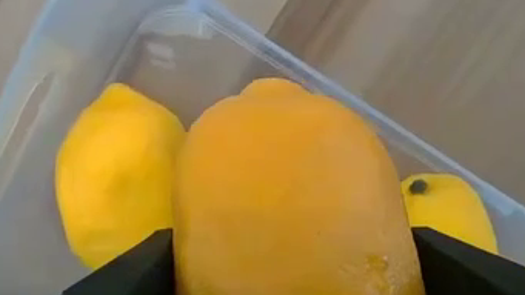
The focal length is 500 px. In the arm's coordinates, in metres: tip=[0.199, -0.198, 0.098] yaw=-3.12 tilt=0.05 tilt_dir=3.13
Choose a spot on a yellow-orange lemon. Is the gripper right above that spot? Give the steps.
Yellow-orange lemon: at (304, 255)
Spot straight below the gripper: (290, 254)
Offset right in the picture ≈ -0.002 m
Offset up in the picture ≈ 0.014 m
Picture right, in the arm's axes = (cos(yaw), sin(yaw)) = (cos(-3.12), sin(-3.12)) = (-1.000, -0.022)
Picture up, in the arm's axes = (-sin(yaw), cos(yaw)) = (0.022, -1.000)
Move = offset right · picture right + offset up · picture up = -0.002 · (-1.000, -0.022) + 0.014 · (0.022, -1.000) = (0.002, -0.014) m
Target = tip + move = (0.199, -0.198) + (0.002, -0.014) = (0.201, -0.212) m
Distance to move = √(0.002² + (-0.014)²) = 0.014 m
Lined up (within 0.02 m)? 0.014 < 0.02, so yes
